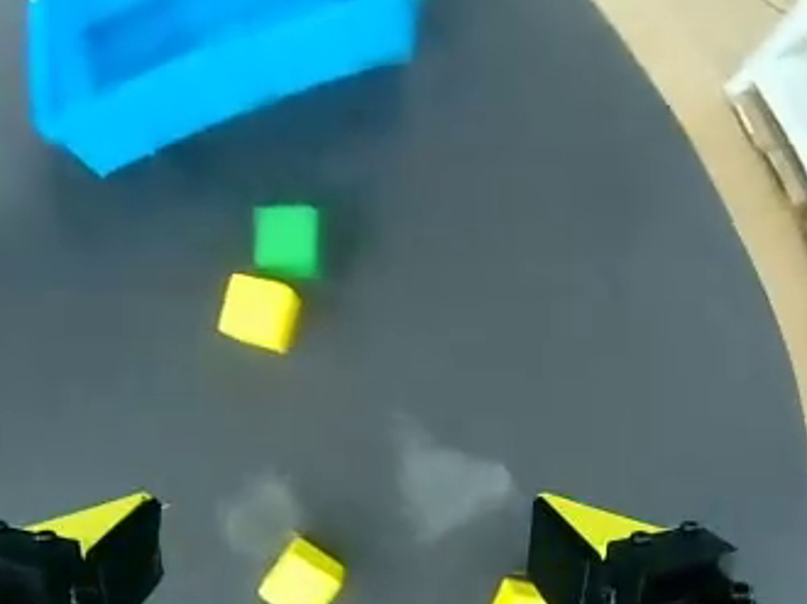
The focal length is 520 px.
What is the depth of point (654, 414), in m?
0.256
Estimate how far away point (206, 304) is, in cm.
27.7
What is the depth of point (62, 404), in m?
0.270
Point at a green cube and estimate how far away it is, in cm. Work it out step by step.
Pixel: (284, 228)
Endpoints: (287, 206), (287, 275)
Apparent size = 275 − 206 = 69 px
Actual size ≈ 3.5 cm
Depth = focal length × actual size ÷ apparent size = 520 × 3.5 ÷ 69 = 26.4 cm
